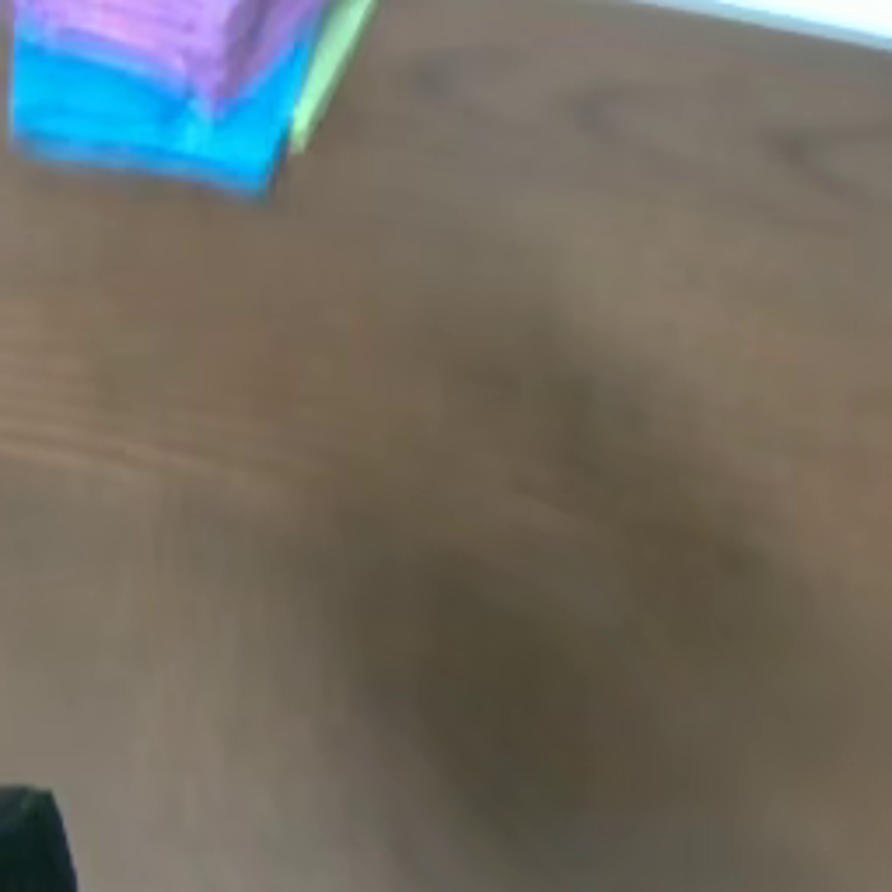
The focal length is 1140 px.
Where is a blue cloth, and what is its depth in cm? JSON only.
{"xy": [96, 113], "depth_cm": 49.3}
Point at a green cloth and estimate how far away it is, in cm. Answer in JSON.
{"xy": [330, 75], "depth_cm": 55.1}
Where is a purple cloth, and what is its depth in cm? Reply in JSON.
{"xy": [190, 22], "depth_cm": 45.0}
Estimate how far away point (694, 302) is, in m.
0.539
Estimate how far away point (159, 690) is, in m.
0.404
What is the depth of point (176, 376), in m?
0.466
